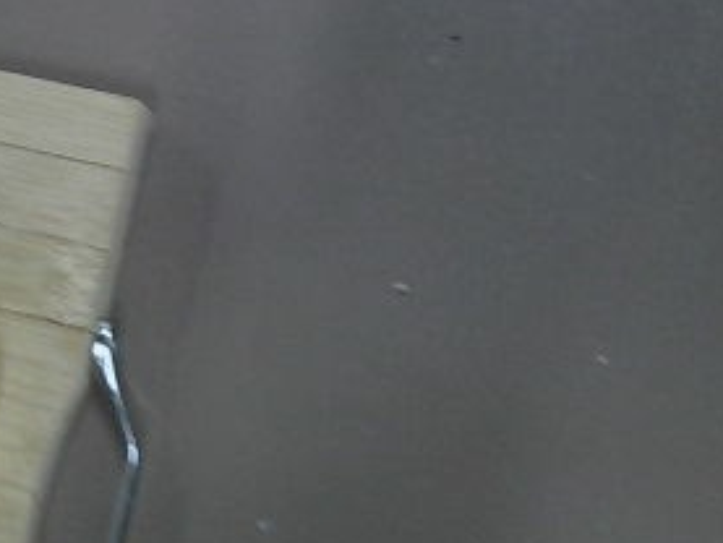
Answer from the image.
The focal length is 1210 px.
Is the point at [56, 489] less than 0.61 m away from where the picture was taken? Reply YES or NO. YES
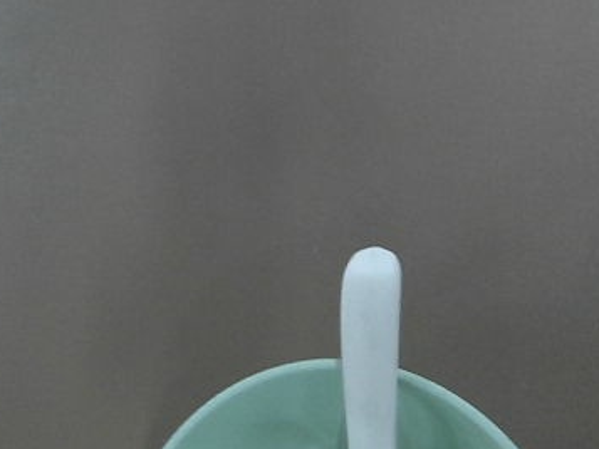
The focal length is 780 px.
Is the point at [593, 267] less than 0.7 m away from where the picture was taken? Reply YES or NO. YES
